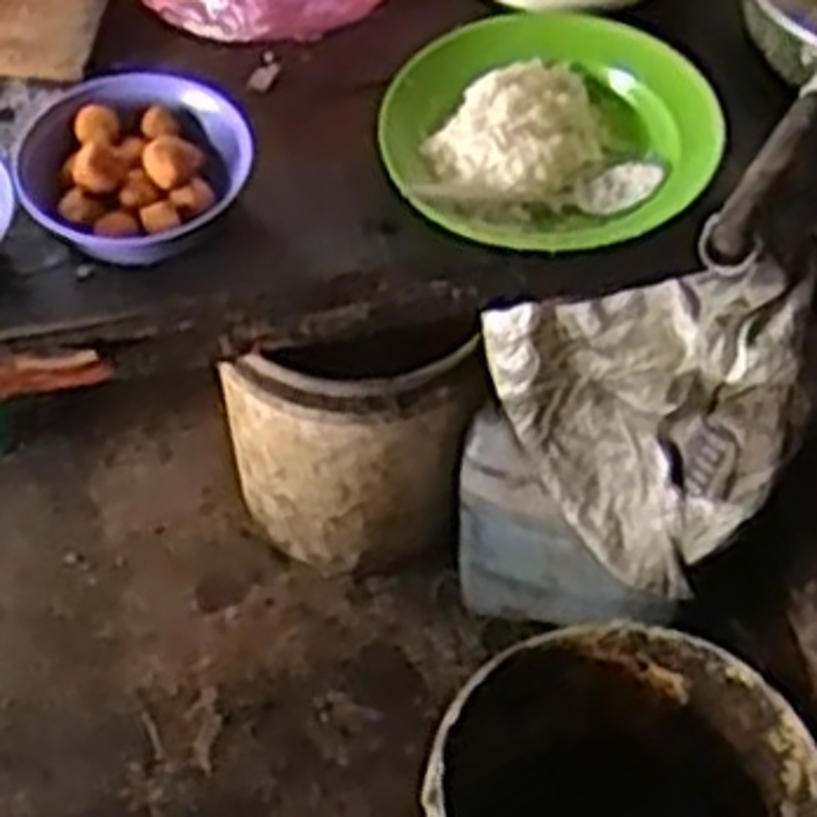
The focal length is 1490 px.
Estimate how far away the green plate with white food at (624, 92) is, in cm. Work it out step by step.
Edge pixels: (377, 133), (727, 133)
Actual size ≈ 22.9 cm
Apparent size = 727 - 377 = 350 px
Depth = focal length × actual size / apparent size = 1490 × 22.9 / 350 = 97.5 cm
